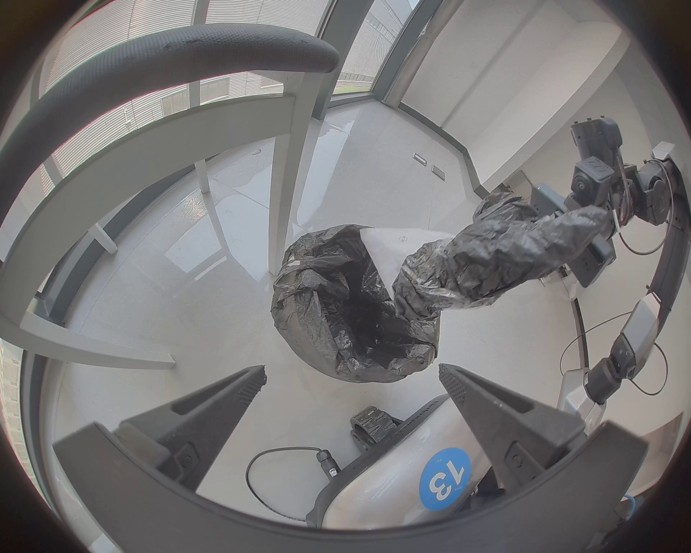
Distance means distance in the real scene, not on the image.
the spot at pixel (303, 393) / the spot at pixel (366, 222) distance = 578 millimetres
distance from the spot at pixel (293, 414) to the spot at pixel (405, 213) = 830 millimetres
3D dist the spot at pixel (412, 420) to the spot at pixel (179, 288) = 556 millimetres
